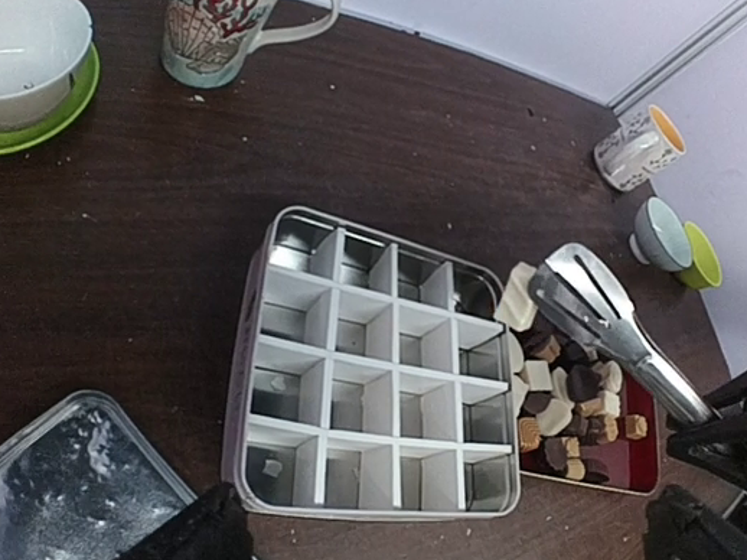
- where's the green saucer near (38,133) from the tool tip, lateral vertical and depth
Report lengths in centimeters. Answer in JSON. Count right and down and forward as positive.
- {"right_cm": -27.4, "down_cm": -7.0, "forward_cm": 18.7}
